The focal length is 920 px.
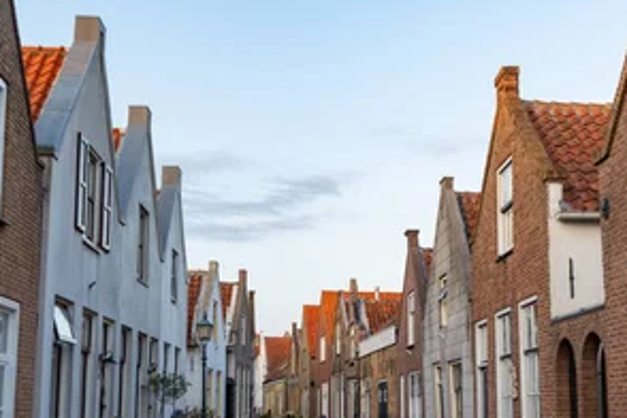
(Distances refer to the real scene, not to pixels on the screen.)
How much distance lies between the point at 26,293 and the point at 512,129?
8449 millimetres

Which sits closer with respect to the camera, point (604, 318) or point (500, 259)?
point (604, 318)

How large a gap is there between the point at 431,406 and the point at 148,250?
8.02 meters

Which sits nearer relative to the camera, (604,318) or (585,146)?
(604,318)

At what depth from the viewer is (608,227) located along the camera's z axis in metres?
11.3

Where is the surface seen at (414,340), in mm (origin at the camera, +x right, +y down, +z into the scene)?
(2871, 3718, 25836)

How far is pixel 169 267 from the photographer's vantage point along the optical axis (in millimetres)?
25227

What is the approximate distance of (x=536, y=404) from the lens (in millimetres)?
14764

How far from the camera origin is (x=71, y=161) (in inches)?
586

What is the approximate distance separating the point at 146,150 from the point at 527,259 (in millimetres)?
10071

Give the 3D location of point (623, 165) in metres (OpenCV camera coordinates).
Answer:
(3.72, -0.52, 10.99)

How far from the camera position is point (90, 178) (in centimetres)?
1634

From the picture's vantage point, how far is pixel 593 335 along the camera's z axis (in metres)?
12.2

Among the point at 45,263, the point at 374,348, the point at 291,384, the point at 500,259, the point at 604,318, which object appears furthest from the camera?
the point at 291,384

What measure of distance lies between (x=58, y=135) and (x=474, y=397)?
9.76 meters

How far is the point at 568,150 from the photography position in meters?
15.0

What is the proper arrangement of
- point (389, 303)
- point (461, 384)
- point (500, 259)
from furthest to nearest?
point (389, 303), point (461, 384), point (500, 259)

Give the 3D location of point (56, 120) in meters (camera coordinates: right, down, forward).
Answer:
(-3.90, -1.33, 14.30)

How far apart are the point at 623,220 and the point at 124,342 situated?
40.0 feet

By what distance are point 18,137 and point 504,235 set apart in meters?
8.65

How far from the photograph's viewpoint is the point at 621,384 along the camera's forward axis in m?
10.7

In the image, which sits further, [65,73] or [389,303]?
[389,303]

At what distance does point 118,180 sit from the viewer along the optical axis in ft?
65.5
